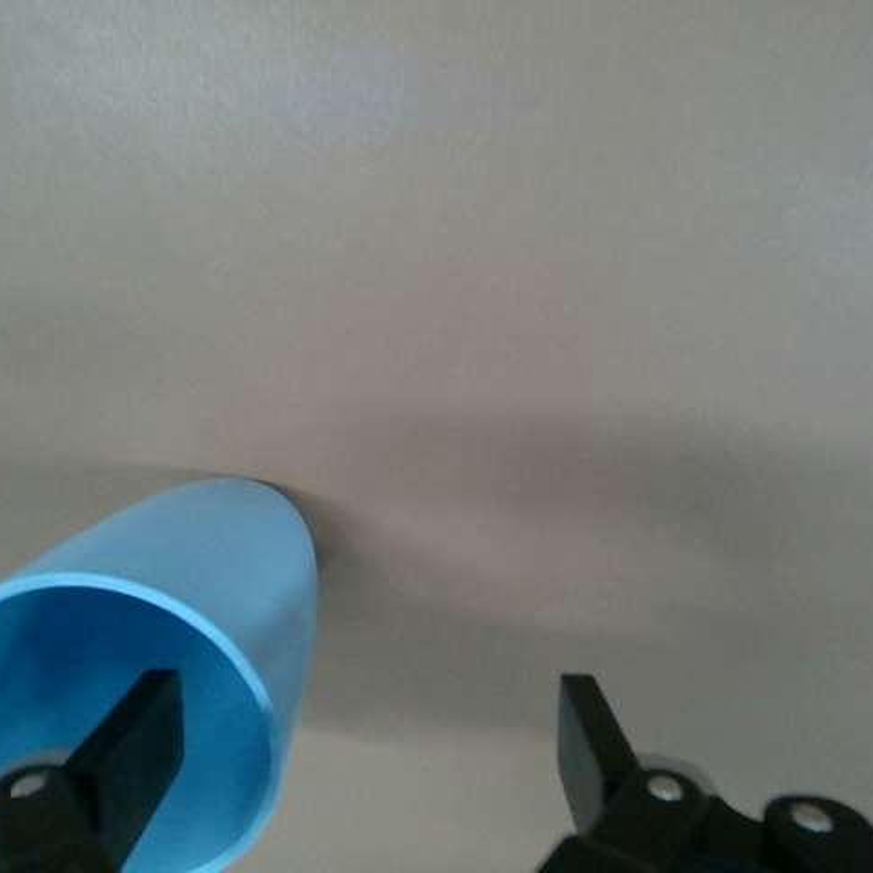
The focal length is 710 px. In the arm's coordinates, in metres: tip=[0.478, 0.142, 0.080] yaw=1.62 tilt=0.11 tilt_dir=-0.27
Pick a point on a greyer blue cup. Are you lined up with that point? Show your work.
Greyer blue cup: at (193, 582)
Where the gripper would land: (397, 560)
Offset right in the image ≈ -0.036 m
Offset up in the image ≈ 0.033 m (measured in the arm's xy plane; from this camera angle, the point appears below the landing spot)
Image right, in the arm's axes = (cos(yaw), sin(yaw)) = (cos(1.62), sin(1.62)) = (-0.049, 0.999)
Image up, in the arm's axes = (-sin(yaw), cos(yaw)) = (-0.999, -0.049)
Move = offset right × image right + offset up × image up = -0.036 × (-0.049, 0.999) + 0.033 × (-0.999, -0.049) = (-0.031, -0.038) m
New position = tip + move = (0.478, 0.142) + (-0.031, -0.038) = (0.447, 0.104) m
Distance to move = √((-0.031)² + (-0.038)²) = 0.049 m
Lined up (within 0.02 m)? 0.049 ≥ 0.02, so no
